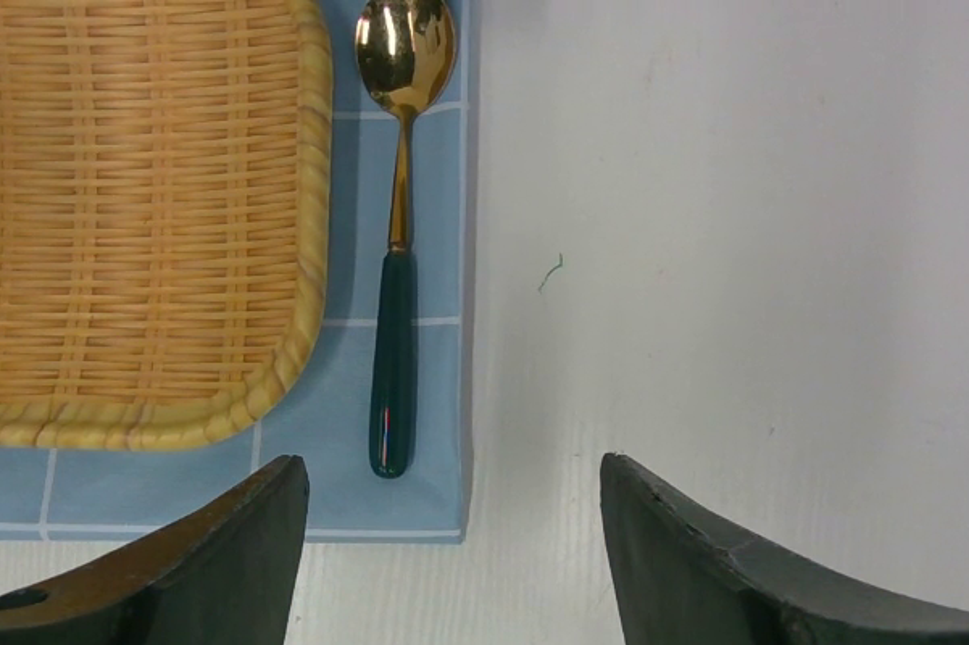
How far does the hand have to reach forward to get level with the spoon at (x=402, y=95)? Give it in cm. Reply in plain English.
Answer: Ignoring sideways offset, the spoon at (x=402, y=95) is ahead of the fingertips along the approach axis by 16.9 centimeters.
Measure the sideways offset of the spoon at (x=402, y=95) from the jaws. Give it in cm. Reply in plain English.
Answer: Relative to the jaws, the side-to-side position of the spoon at (x=402, y=95) is 1.9 centimeters left.
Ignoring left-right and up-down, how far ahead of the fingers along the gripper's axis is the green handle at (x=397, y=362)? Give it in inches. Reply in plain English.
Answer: The axial distance from the jaws to the green handle at (x=397, y=362) is 3.6 inches.
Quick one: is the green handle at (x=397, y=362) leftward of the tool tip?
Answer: Yes
